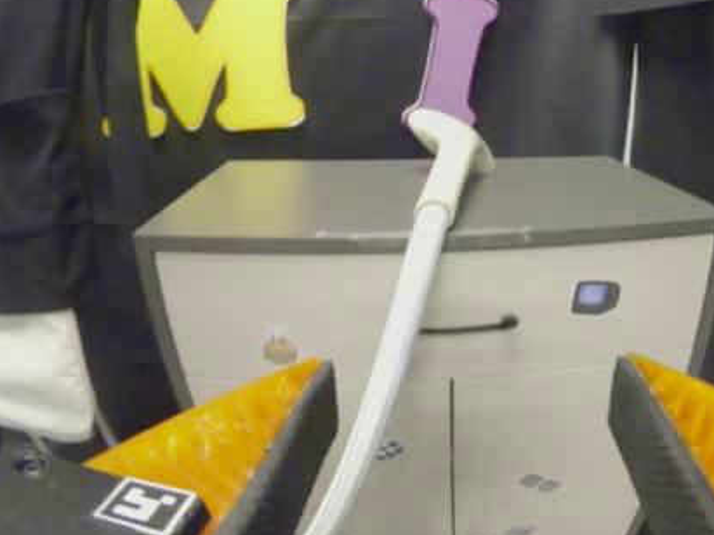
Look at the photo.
(1) Say the depth of the grey cabinet @ [435, 384].
[A] 169.3 centimetres [B] 309.5 centimetres [C] 92.6 centimetres [D] 50.7 centimetres
Solution: D
(2) distance from the grey cabinet @ [435, 384] to the spot at [197, 381]?
[A] 63.9 centimetres [B] 45.0 centimetres [C] 31.7 centimetres [D] 22.3 centimetres
Solution: D
(3) distance from camera to the spot at [363, 323]?
[A] 46.6 centimetres [B] 82.8 centimetres
Solution: A
(4) Estimate the true distance between the spot at [157, 490] and the spot at [363, 323].
[A] 38.0 centimetres [B] 83.1 centimetres [C] 56.2 centimetres
Solution: A
(5) Guess how far the spot at [325, 226] is from the lens.
[A] 85.9 centimetres [B] 45.1 centimetres
Solution: B
(6) What depth does the camera see the spot at [546, 402] at?
[A] 105.2 centimetres [B] 51.9 centimetres
Solution: B
